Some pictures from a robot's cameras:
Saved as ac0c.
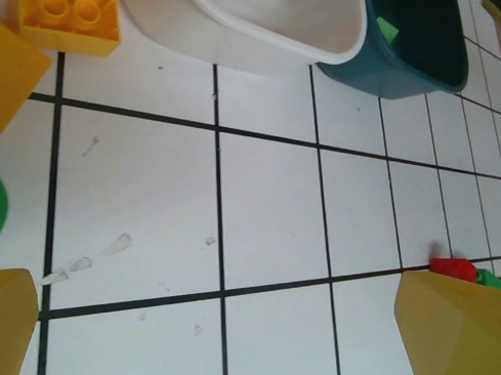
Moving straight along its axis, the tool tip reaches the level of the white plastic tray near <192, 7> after 5 inches.
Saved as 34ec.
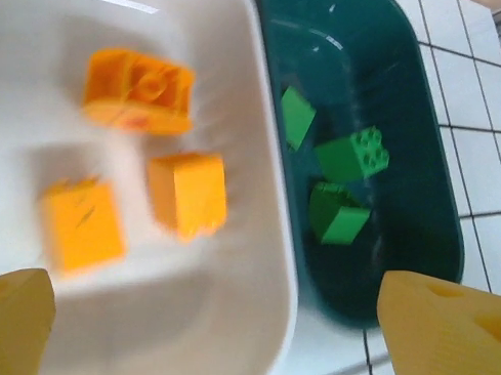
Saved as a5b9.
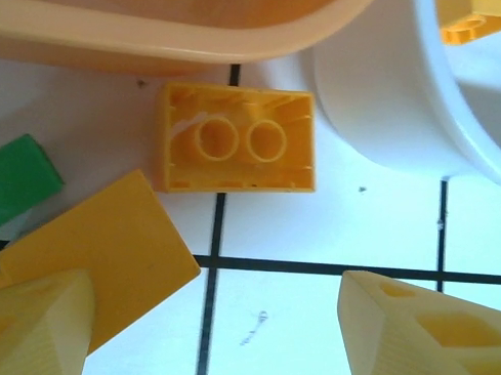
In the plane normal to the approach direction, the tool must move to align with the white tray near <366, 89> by 2 inches right and 1 inch up.
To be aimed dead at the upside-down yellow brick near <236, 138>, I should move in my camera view up.
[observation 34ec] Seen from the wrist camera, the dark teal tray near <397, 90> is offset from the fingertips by 6 inches right.
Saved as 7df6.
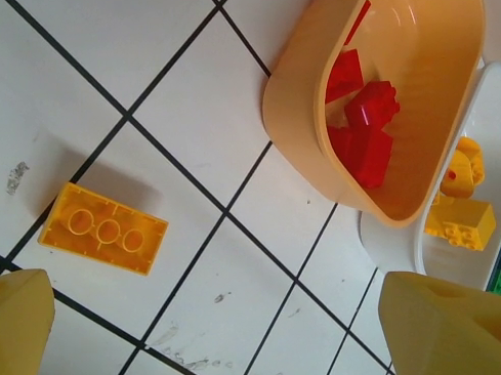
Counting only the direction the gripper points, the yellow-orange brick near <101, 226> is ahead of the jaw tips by 4 inches.
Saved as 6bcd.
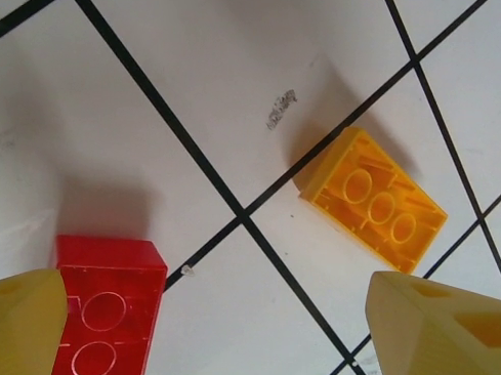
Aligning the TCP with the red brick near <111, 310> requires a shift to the left.
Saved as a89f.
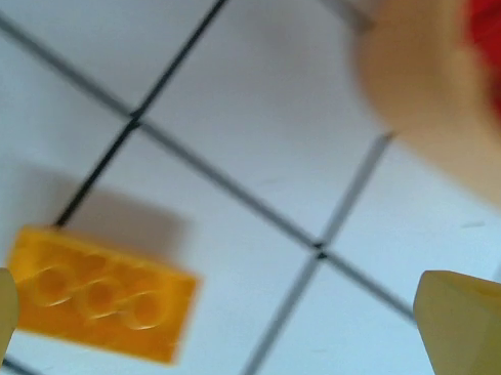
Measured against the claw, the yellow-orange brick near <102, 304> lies left.
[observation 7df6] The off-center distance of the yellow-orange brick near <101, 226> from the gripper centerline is 2 inches left.
